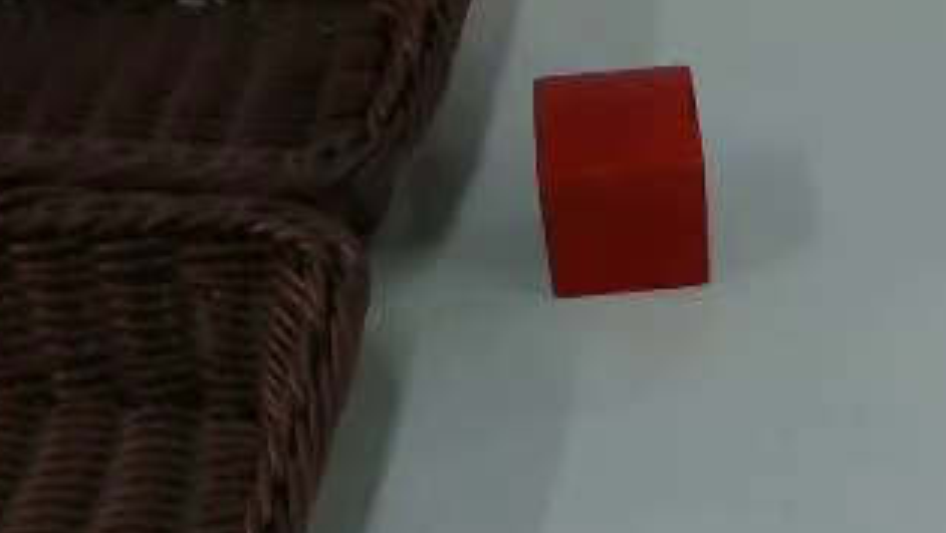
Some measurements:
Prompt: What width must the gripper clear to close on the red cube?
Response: approximately 4.8 cm

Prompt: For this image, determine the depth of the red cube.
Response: approximately 54.7 cm

